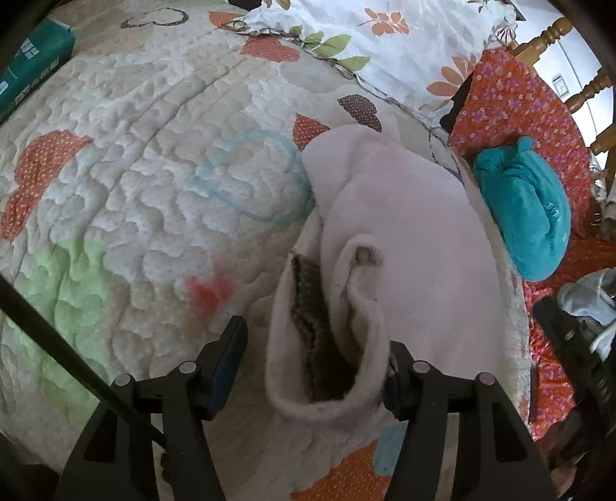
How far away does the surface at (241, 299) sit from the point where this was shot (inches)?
5.1
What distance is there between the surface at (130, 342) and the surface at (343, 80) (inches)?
15.7
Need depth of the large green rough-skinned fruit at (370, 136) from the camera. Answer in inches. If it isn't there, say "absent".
absent
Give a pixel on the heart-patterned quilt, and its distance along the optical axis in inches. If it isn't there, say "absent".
(146, 185), 4.8 inches
